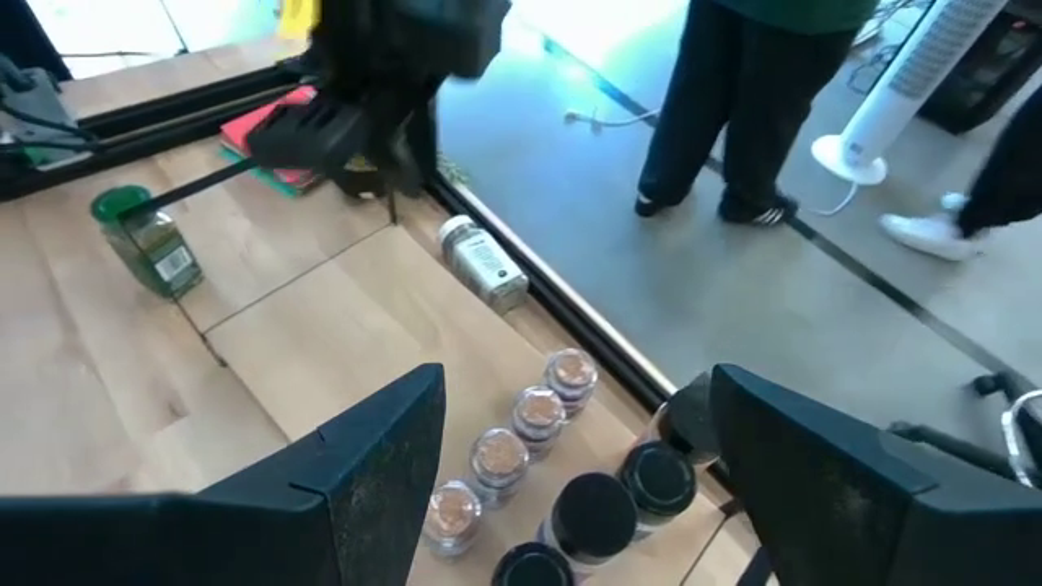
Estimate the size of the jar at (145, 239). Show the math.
Real span: about 10.7 cm
Endpoints: (107, 190), (186, 290)
Span in the image = sqrt((186 - 107)^2 + (290 - 190)^2) = 127 px
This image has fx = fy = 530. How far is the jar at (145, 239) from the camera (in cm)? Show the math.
Depth = focal length * real span / span in the image = 530 * 10.7 / 127 = 44.7 cm
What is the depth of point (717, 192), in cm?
195.3
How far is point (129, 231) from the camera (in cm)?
42.7
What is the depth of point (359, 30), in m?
0.268
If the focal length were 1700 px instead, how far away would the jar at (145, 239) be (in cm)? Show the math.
Depth = focal length * real span / span in the image = 1700 * 10.7 / 127 = 143.2 cm
